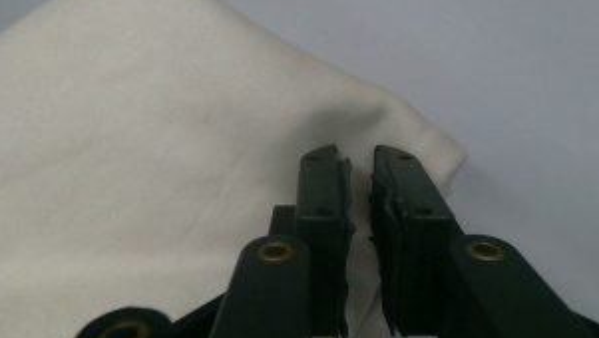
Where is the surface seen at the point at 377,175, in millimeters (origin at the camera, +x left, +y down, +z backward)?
(-17, 2, -96)

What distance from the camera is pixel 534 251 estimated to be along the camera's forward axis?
0.11 meters

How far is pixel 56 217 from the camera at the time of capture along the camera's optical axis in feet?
0.32

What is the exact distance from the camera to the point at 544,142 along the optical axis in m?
0.12

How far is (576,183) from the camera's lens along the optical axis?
119 millimetres

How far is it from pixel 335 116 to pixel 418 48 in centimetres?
5.6

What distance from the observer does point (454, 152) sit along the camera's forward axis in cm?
12.2

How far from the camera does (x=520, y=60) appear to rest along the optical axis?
0.14 m

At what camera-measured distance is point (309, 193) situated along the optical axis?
8.1 centimetres

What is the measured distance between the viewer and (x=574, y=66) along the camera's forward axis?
13.7 centimetres

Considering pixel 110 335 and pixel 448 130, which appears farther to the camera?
pixel 448 130

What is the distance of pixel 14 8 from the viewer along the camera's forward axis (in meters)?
0.17

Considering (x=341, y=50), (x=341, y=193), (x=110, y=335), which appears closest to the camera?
(x=110, y=335)

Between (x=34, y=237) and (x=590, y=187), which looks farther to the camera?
(x=590, y=187)

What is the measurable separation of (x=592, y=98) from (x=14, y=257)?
16.2 centimetres

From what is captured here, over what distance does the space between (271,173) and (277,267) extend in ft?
0.13

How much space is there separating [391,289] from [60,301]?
6.7cm

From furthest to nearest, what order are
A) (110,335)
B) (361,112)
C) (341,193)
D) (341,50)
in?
(341,50), (361,112), (341,193), (110,335)

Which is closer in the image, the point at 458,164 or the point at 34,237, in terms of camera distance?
the point at 34,237

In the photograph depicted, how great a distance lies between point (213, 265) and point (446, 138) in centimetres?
7.2

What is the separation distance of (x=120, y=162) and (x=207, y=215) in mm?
23

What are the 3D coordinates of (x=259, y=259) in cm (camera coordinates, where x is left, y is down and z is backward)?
(0.6, 1.4, -6.7)

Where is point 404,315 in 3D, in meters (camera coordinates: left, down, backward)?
(-0.018, 0.025, -0.074)
